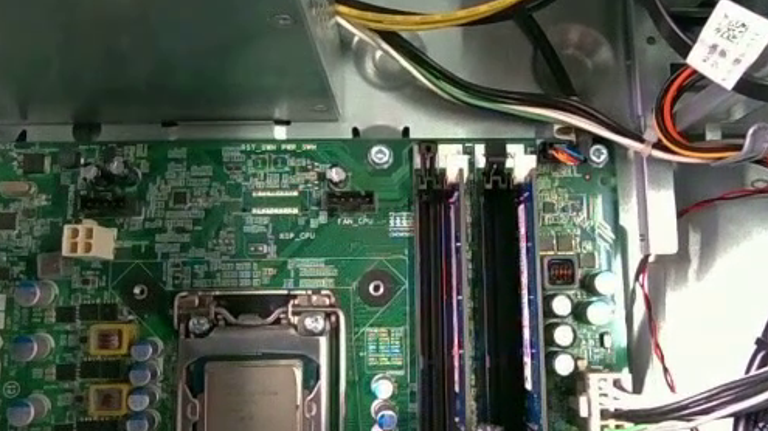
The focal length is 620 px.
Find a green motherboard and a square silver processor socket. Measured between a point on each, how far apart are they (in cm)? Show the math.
Green motherboard: at (177, 346), depth ~ 19.2 cm
Square silver processor socket: at (253, 397), depth ~ 18.7 cm
Offset in the image plane ~ 2.9 cm
Depth offset = 19.2 - 18.7 = 0.5 cm
Total distance = sqrt(offset in the image plane**2 + depth offset**2) = sqrt(2.9**2 + 0.5**2) = 2.9 cm
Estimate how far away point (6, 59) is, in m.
0.157
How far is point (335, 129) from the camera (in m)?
0.214
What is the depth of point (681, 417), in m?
0.157
